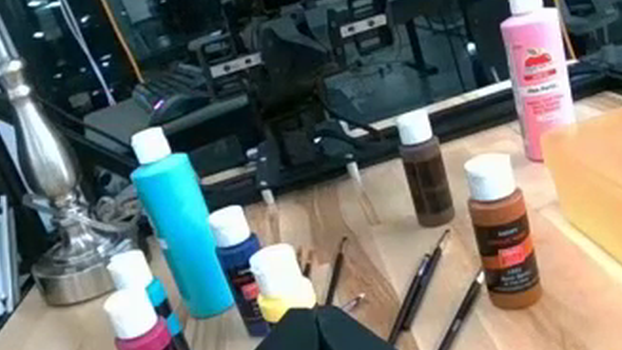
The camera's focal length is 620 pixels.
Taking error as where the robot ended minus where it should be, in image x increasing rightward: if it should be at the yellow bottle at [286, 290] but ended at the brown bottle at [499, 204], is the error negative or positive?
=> Positive.
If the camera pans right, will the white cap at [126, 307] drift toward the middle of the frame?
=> No.
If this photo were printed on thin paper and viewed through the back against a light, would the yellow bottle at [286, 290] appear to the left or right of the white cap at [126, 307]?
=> Left.
